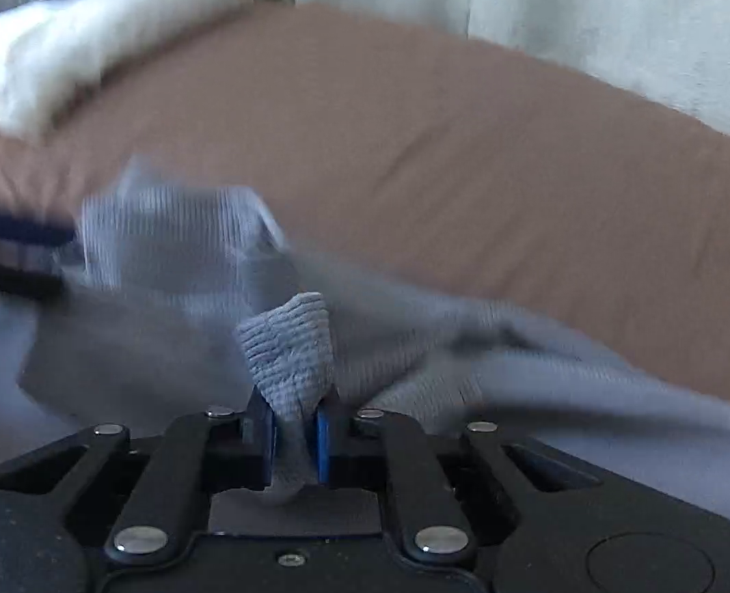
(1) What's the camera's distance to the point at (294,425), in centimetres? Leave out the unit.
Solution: 12
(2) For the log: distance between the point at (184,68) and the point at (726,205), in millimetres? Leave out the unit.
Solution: 569
